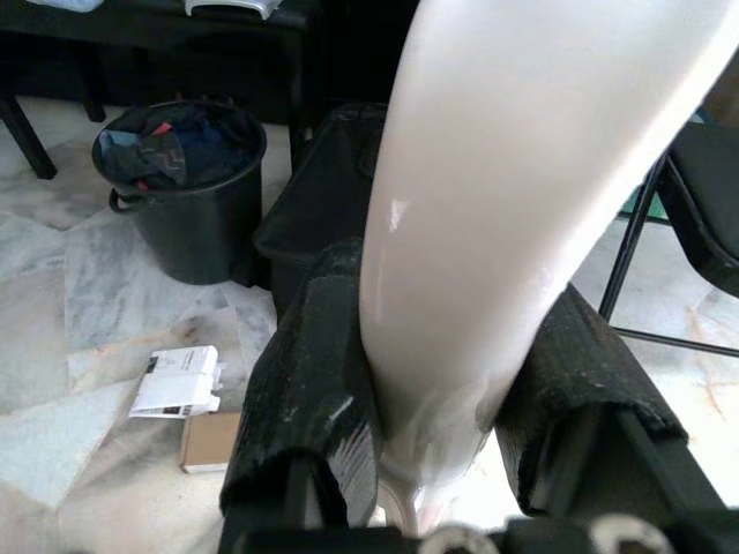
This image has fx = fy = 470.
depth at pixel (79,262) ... 38 in
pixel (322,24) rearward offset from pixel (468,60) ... 30 in
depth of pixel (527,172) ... 3 in
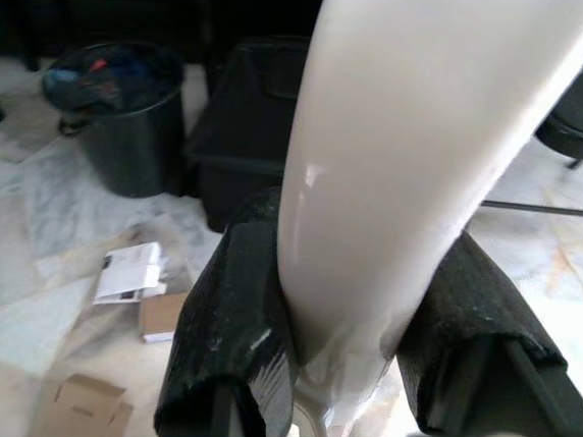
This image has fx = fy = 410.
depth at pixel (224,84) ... 36 in
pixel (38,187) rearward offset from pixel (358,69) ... 37 in
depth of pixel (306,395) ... 3 in
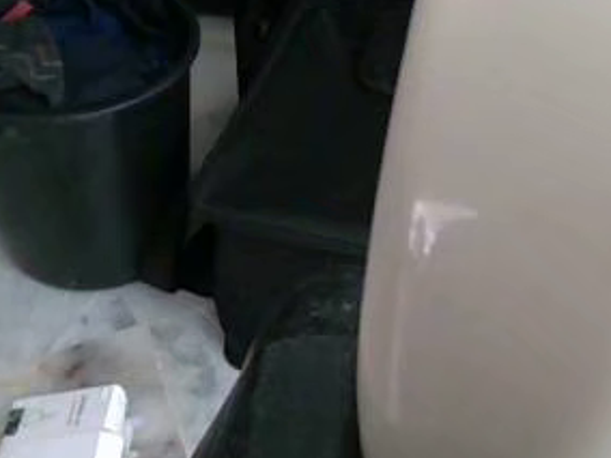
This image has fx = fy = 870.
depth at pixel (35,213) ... 37 in
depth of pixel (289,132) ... 35 in
